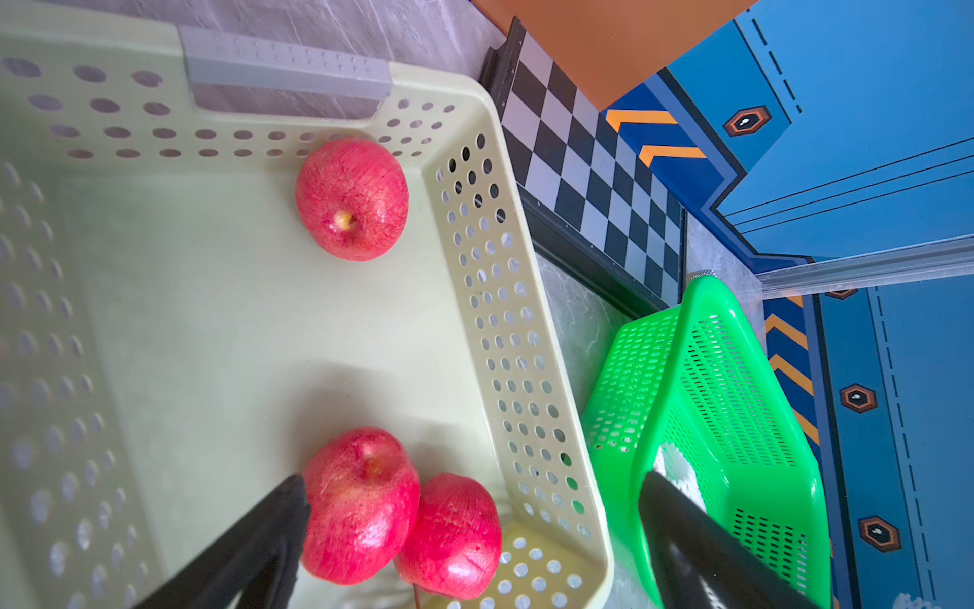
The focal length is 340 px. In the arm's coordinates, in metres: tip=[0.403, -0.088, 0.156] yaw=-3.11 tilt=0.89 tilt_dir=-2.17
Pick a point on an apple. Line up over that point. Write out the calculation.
Apple: pixel (350, 193)
Going straight down, the gripper lands at: (368, 443)
Error right in the picture: about -0.019 m
Error up in the picture: about 0.115 m
Picture right, in the arm's axes = (cos(yaw), sin(yaw)) = (cos(-3.11), sin(-3.11)) = (-1.000, -0.032)
Picture up, in the arm's axes = (-sin(yaw), cos(yaw)) = (0.032, -1.000)
Move = error right * picture right + error up * picture up = -0.019 * (-1.000, -0.032) + 0.115 * (0.032, -1.000) = (0.023, -0.114) m
Goal = tip + move = (0.403, -0.088) + (0.023, -0.114) = (0.426, -0.202) m
Length of the move = sqrt(0.023^2 + (-0.114)^2) = 0.116 m
Lined up to begin with (within 0.02 m)? 0.116 >= 0.02, so no
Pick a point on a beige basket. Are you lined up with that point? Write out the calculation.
Beige basket: pixel (198, 345)
Going straight down, the gripper lands at: (368, 443)
Error right in the picture: about -0.073 m
Error up in the picture: about 0.044 m
Picture right, in the arm's axes = (cos(yaw), sin(yaw)) = (cos(-3.11), sin(-3.11)) = (-1.000, -0.032)
Picture up, in the arm's axes = (-sin(yaw), cos(yaw)) = (0.032, -1.000)
Move = error right * picture right + error up * picture up = -0.073 * (-1.000, -0.032) + 0.044 * (0.032, -1.000) = (0.074, -0.042) m
Goal = tip + move = (0.403, -0.088) + (0.074, -0.042) = (0.477, -0.130) m
Length of the move = sqrt(0.074^2 + (-0.042)^2) = 0.085 m
Lined up (within 0.02 m)? 0.085 >= 0.02, so no
